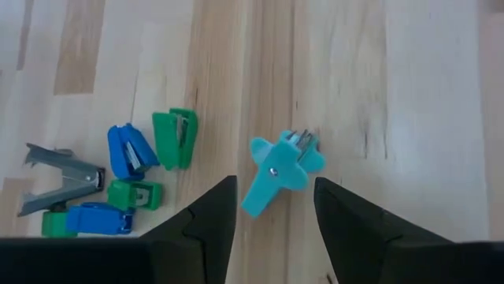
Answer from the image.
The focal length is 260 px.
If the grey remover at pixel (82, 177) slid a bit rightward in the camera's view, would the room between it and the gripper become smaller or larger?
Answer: Smaller
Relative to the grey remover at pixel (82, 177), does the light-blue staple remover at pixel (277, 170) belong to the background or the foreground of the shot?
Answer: The foreground
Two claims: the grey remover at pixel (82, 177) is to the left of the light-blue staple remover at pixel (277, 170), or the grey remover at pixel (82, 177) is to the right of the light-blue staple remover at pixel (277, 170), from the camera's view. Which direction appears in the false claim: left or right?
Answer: Right
